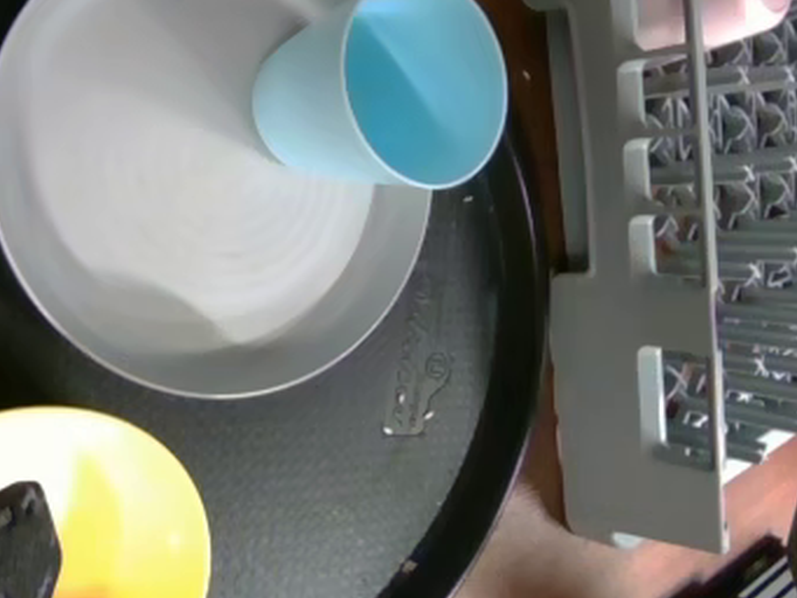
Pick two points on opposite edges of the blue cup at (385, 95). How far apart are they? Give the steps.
True span ~ 7.2 cm
Edge pixels: (332, 15), (446, 186)
Span in pixels = sqrt((446 - 332)**2 + (186 - 15)**2) = 206 px
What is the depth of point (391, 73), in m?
0.33
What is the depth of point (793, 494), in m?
0.66
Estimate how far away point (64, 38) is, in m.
0.27
